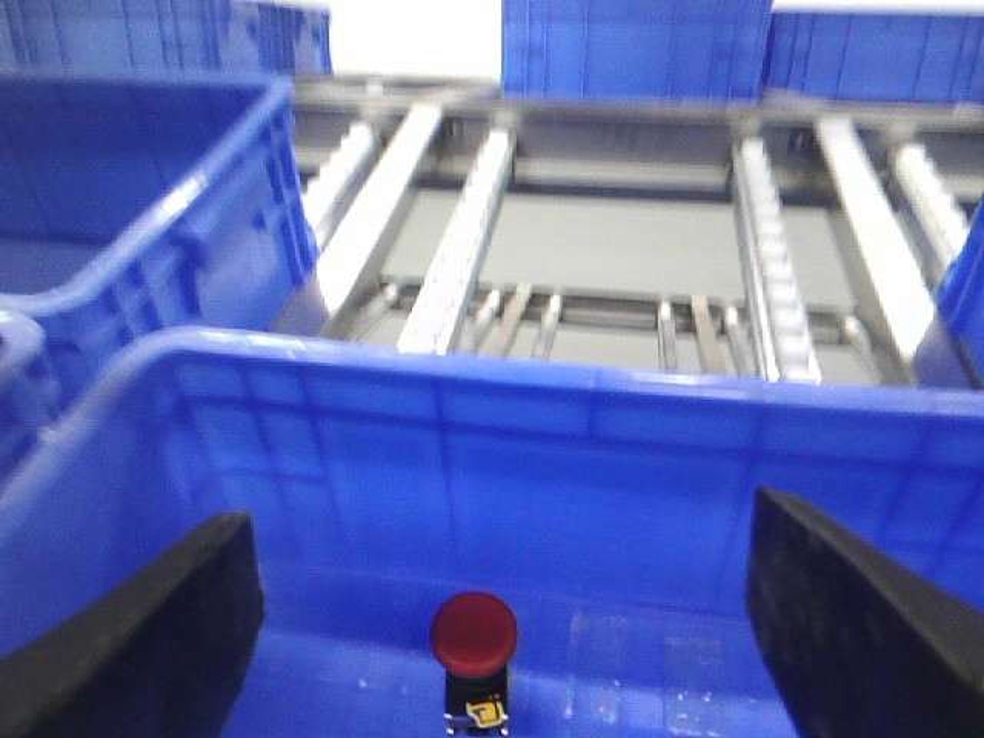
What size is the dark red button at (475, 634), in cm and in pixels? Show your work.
Actual span: about 3.8 cm
Endpoints: (431, 634), (517, 634)
Span in pixels = 517 - 431 = 86 px
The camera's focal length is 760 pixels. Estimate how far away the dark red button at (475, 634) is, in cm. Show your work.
Depth = focal length * actual span / span in pixels = 760 * 3.8 / 86 = 33.6 cm
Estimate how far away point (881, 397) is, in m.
0.31
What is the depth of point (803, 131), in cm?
91.2
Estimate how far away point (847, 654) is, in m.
0.09
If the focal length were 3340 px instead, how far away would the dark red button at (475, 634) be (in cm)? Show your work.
Depth = focal length * actual span / span in pixels = 3340 * 3.8 / 86 = 147.6 cm
